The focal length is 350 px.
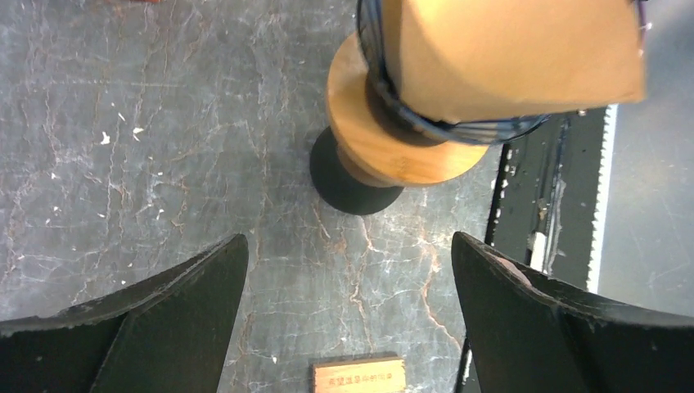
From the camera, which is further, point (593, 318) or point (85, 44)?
point (85, 44)

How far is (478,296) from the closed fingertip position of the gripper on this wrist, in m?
0.056

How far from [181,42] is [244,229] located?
0.596 ft

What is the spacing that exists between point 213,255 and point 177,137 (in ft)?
0.741

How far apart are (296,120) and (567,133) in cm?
30.0

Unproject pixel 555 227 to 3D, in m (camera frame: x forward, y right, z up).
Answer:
(0.366, 0.211, -0.031)

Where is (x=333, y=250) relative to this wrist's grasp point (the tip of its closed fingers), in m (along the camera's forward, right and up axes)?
(0.164, -0.015, -0.028)

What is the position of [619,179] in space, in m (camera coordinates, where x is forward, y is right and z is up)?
(0.398, 0.302, 0.020)

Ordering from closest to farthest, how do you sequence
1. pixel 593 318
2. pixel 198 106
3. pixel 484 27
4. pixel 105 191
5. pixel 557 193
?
pixel 593 318 → pixel 484 27 → pixel 105 191 → pixel 198 106 → pixel 557 193

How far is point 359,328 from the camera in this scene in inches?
11.99

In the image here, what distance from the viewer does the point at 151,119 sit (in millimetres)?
301

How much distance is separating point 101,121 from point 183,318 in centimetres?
27.5

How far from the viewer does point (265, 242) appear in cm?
30.1

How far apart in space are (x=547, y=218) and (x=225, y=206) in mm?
319

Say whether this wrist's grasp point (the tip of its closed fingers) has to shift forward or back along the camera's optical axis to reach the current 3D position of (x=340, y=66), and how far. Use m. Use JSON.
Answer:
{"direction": "forward", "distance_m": 0.041}

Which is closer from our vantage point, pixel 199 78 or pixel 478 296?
pixel 478 296

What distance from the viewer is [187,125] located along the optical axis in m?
0.306

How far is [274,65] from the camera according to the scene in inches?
13.22

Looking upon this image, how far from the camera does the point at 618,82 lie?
4.48 inches

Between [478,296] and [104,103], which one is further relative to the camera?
[104,103]

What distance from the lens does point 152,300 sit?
0.081m

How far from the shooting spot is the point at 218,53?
12.83 inches

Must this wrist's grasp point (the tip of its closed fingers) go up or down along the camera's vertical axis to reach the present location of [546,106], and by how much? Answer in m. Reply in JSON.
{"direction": "up", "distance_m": 0.047}

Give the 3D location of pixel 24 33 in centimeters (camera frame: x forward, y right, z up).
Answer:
(29.2, -27.2, 13.6)

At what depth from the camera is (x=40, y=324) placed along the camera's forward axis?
6.0cm

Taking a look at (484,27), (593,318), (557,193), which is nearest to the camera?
(593,318)

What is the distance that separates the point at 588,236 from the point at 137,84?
462mm
